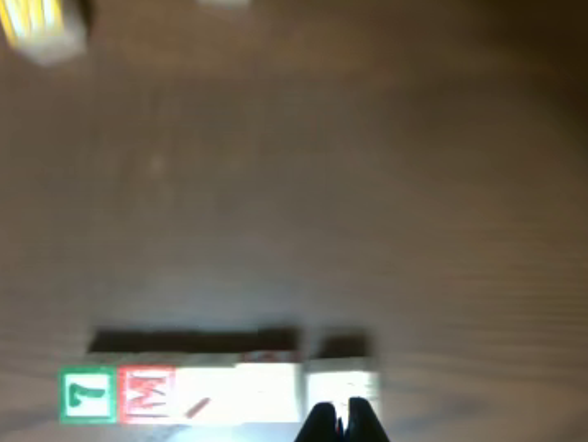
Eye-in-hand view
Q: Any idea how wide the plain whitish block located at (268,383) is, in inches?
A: About 1.3 inches.
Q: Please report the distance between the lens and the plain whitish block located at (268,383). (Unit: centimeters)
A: About 27.1 centimeters.
